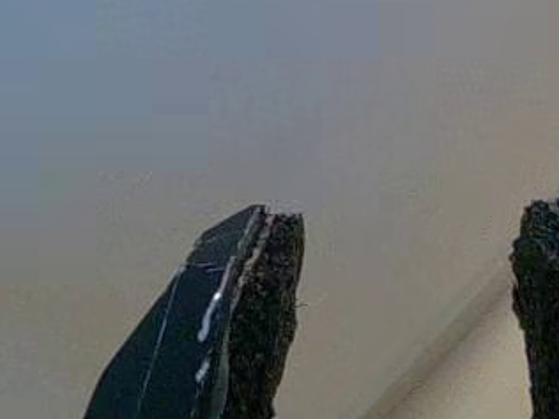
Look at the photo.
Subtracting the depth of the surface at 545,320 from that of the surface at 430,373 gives 704 mm.
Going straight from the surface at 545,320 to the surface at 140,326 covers 50 mm.
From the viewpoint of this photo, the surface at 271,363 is 97 mm away.
